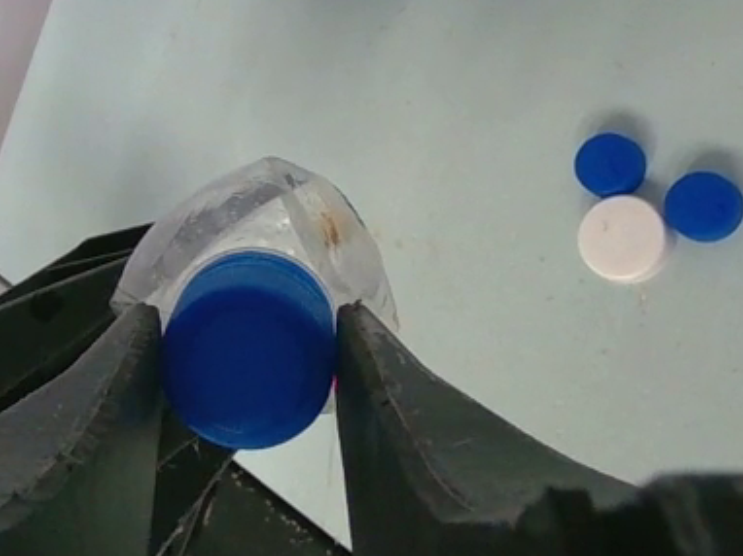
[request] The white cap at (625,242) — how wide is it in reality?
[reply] Approx. 3.9 cm.
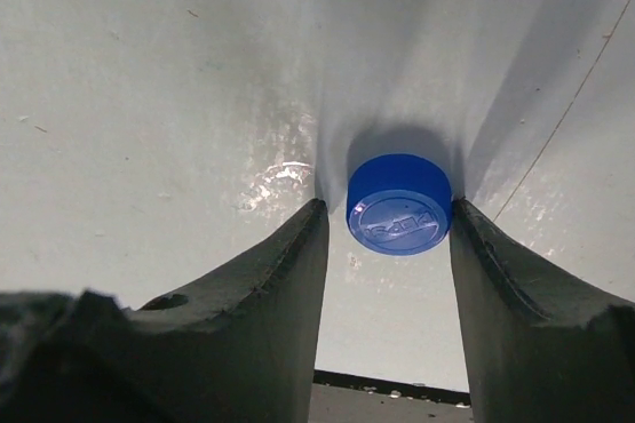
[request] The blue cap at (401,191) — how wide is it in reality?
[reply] Approx. 2.9 cm.
